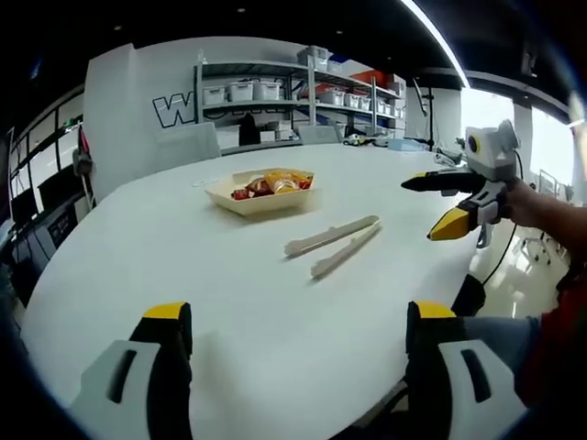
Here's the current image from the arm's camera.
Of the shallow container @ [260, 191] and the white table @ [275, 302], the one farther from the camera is the shallow container.
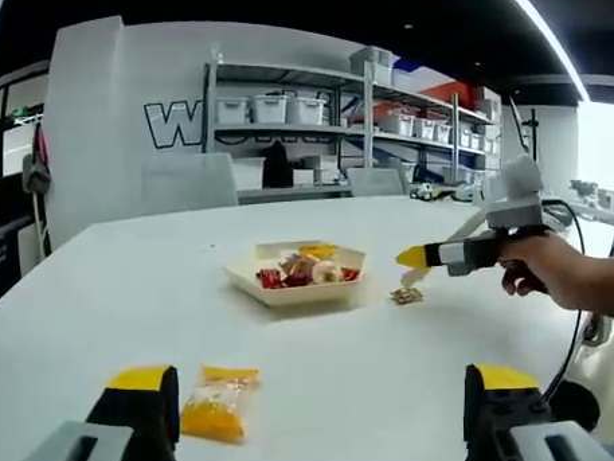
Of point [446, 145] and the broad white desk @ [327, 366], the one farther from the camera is point [446, 145].
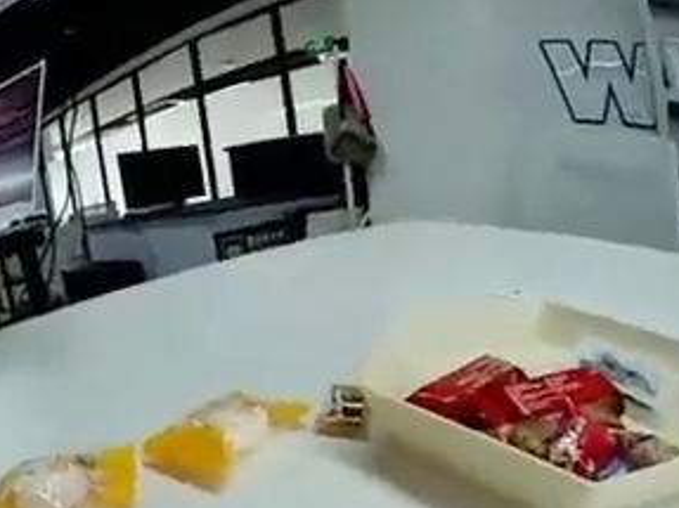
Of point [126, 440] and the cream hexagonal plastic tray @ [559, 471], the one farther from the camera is point [126, 440].
